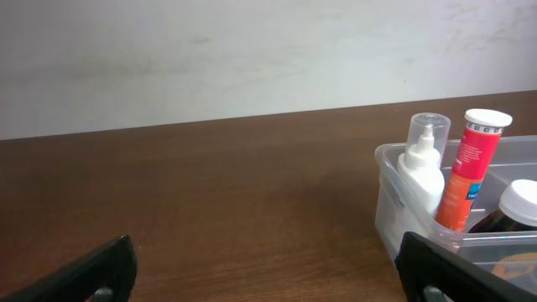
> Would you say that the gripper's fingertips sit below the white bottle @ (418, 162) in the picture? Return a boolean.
true
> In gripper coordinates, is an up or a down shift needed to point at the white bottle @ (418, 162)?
down
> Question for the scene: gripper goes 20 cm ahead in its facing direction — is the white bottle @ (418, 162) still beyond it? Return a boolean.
false
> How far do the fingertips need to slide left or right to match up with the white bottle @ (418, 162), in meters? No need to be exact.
0.13 m right
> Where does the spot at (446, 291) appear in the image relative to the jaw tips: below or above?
below
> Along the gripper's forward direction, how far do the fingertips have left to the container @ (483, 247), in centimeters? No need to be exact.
7 cm
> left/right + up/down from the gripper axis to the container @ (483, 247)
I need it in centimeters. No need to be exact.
15 cm right, 7 cm down
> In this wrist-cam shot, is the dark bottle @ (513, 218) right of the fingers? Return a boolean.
true
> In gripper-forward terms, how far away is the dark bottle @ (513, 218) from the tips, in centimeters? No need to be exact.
9 cm
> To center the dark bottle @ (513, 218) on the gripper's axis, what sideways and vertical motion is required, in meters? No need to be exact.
0.18 m right, 0.06 m down
